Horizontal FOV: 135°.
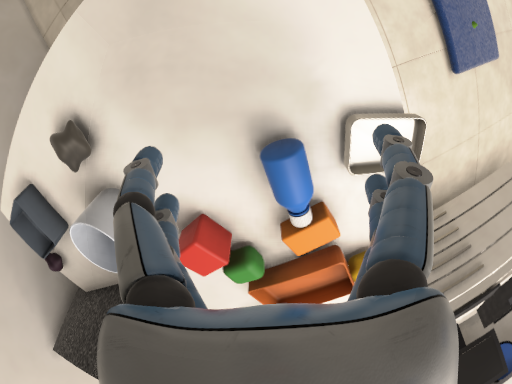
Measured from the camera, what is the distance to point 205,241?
0.227 m

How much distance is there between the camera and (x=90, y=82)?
158mm

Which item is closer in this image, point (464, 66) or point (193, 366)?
point (193, 366)

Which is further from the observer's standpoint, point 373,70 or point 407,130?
point 407,130

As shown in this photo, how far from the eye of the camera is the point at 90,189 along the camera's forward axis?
238mm

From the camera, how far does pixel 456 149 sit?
93.6cm

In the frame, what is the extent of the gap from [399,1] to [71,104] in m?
1.173

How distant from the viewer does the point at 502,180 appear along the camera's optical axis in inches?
32.80

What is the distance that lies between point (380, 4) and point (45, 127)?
1.140m

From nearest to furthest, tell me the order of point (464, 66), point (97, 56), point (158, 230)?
point (158, 230), point (97, 56), point (464, 66)

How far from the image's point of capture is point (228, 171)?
222 millimetres

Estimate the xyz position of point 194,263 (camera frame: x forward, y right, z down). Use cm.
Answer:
(23.6, -7.1, 8.3)

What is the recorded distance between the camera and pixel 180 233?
279 mm

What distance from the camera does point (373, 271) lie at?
0.145 ft

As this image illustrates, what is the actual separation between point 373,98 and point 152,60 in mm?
205

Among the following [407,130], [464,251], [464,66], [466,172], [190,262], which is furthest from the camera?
[466,172]

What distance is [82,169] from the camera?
21.9cm

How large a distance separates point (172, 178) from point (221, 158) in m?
0.062

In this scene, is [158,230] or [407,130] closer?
[158,230]

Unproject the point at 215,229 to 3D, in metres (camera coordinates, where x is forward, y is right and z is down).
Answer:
(0.252, -0.048, 0.044)

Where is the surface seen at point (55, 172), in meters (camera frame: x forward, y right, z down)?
(0.221, -0.292, -0.028)

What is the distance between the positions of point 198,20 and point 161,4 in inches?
1.55

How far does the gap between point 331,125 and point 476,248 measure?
1.390 m
